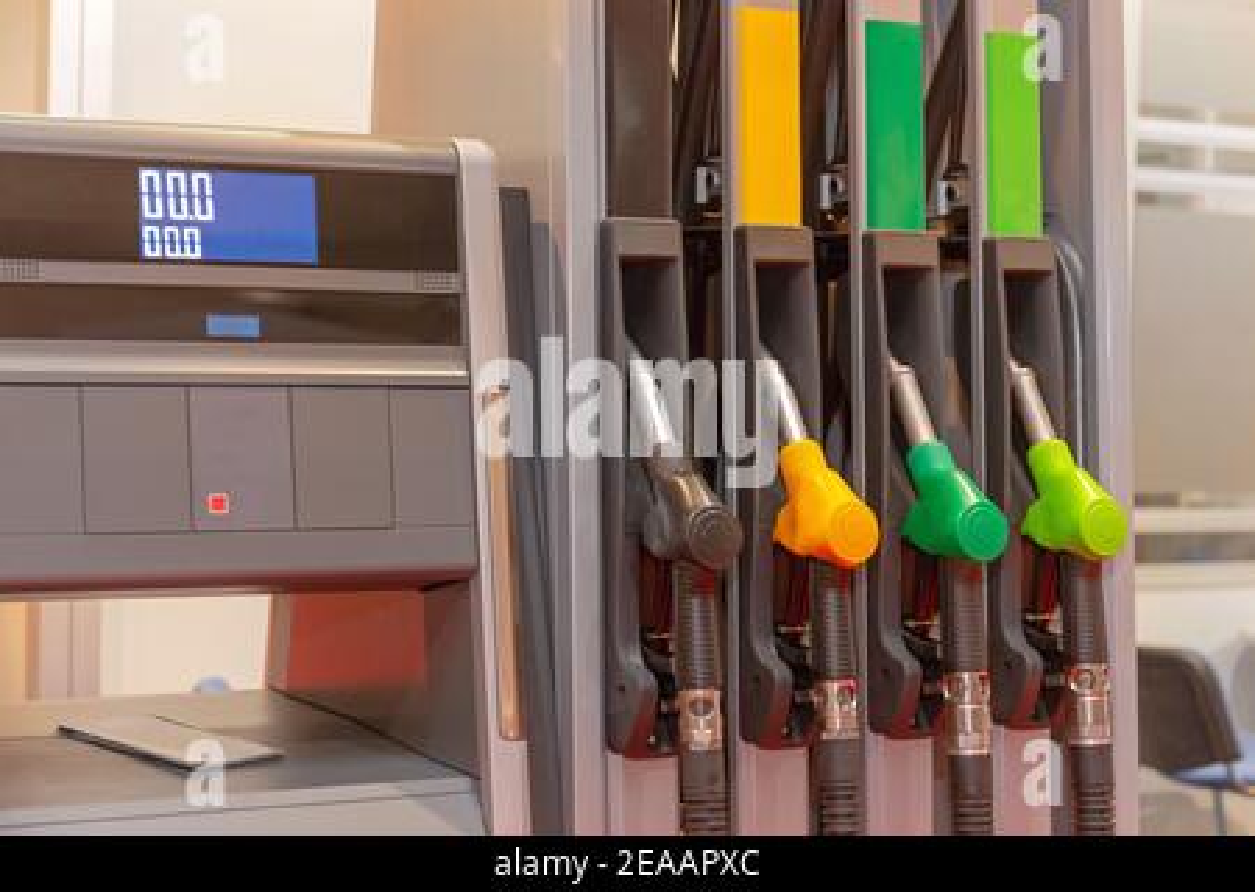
Find the depth of the green fuel nozzle at (x=944, y=486). Tell me briefly.
3.26 m, roughly.
I'm checking: the grey fuel nozzle at (x=679, y=486) further than 7 m from the camera? (Y/N)
N
I want to know how far the grey fuel nozzle at (x=679, y=486) is from the green fuel nozzle at (x=944, y=486). Tell me briefly.
Looks like 0.35 m.
Could you estimate how far the spot at (x=151, y=316) is from the camera? Tell me briefly.
The spot at (x=151, y=316) sits about 3.11 m away.
camera to the spot at (x=514, y=531) distance pls
Tell me briefly.
Roughly 3.22 m from the viewpoint.
i need the depth for the spot at (x=252, y=296)
Tell me briefly.
Maybe 3.16 m.
Compute the depth of the spot at (x=734, y=227) in camera coordinates. Tell me briefly.
Roughly 3.31 m from the viewpoint.
